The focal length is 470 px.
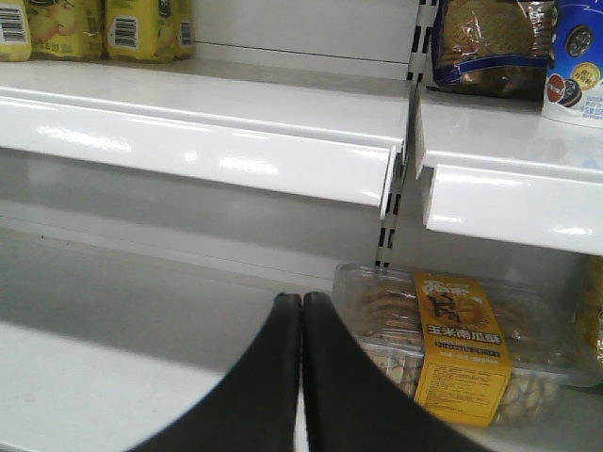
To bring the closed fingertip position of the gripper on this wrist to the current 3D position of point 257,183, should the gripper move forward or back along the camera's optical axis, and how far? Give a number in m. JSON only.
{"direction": "forward", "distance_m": 0.118}

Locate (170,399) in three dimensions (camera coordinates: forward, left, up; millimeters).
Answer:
(459, 127, -184)

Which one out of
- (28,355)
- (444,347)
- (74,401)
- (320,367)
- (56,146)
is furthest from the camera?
(28,355)

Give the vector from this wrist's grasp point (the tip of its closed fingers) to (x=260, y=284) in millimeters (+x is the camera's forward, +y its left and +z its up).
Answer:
(550, 57, -76)

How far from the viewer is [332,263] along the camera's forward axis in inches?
25.62

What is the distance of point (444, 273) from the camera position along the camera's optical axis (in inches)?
23.79

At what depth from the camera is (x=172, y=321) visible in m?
0.579

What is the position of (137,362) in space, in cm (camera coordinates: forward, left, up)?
(50.6, 17.6, -16.3)

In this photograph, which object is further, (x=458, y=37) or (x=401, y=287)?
(x=401, y=287)

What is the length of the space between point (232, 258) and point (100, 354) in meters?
0.228

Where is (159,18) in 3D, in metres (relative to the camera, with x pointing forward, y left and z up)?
(0.480, 0.144, 0.199)

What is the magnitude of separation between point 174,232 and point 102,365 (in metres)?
0.242

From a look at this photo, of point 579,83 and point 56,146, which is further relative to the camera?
point 579,83

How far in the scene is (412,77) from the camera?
1.786 ft

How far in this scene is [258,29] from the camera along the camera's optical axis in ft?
1.856

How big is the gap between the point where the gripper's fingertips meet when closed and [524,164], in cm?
13.2

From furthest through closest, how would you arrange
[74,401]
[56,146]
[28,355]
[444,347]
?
[28,355]
[74,401]
[444,347]
[56,146]

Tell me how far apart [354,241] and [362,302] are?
155mm

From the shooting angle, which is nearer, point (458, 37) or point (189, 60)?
point (458, 37)

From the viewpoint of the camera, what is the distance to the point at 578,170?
19.4 centimetres

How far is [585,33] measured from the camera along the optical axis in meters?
0.292

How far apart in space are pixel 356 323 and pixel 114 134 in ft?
0.963

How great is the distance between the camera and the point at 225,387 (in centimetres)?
7.5

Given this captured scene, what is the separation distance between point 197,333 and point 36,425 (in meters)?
0.185

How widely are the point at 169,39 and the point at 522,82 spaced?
35.7cm

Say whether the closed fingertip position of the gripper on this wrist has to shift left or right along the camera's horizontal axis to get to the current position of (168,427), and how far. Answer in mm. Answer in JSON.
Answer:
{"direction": "left", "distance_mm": 18}

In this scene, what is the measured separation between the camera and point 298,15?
0.549 meters
